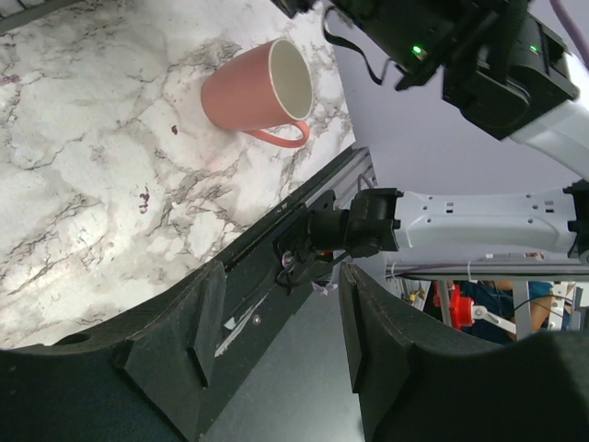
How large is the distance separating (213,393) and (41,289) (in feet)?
0.690

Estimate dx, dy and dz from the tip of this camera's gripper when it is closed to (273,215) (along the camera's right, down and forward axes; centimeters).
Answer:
(-2.6, -3.2, 35.5)

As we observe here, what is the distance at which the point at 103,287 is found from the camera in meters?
0.295

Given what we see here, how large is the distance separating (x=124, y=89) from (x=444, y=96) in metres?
0.270

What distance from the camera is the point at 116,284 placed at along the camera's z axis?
306 millimetres

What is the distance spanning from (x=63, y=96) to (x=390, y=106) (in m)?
0.602

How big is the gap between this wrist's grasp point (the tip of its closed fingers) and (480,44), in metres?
0.207

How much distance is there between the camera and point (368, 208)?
48.5cm

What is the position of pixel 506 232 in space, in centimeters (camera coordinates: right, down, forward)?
(23.9, 0.8, 40.8)

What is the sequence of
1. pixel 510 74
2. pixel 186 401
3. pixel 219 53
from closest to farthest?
1. pixel 186 401
2. pixel 510 74
3. pixel 219 53

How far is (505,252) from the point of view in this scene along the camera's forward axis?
29.15 inches

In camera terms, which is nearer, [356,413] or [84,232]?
[84,232]

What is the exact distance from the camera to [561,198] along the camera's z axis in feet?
1.291

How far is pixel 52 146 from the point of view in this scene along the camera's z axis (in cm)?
26.9

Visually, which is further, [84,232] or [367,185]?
[367,185]

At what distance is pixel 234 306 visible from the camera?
425 millimetres

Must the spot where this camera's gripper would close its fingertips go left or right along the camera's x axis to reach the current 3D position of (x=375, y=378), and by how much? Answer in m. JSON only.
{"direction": "right", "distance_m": 0.025}

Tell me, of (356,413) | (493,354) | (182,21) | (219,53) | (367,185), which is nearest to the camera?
(493,354)

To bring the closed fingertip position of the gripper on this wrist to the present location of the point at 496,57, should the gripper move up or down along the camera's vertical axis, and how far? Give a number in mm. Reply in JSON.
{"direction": "up", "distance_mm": 128}

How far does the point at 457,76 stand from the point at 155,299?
246 millimetres

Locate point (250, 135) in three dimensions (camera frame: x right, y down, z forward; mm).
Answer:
(-61, -117, 469)

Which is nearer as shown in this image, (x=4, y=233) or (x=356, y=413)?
(x=4, y=233)

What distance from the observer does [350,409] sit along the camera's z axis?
655mm

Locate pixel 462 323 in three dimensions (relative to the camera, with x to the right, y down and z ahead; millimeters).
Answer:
(627, 373, 1363)

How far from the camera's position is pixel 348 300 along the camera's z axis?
0.129 metres

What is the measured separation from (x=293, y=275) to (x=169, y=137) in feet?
0.832

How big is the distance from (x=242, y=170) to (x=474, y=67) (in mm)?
286
